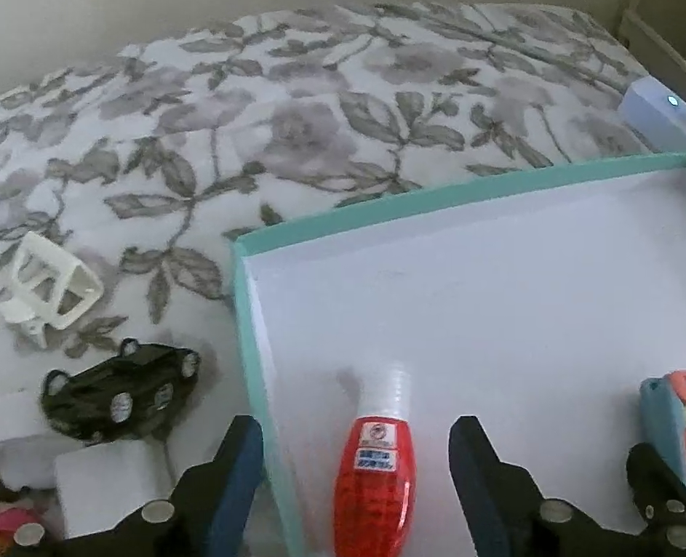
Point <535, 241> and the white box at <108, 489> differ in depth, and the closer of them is the white box at <108, 489>.
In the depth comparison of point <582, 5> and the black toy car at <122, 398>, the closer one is the black toy car at <122, 398>.
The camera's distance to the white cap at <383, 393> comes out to 15.7 cm.
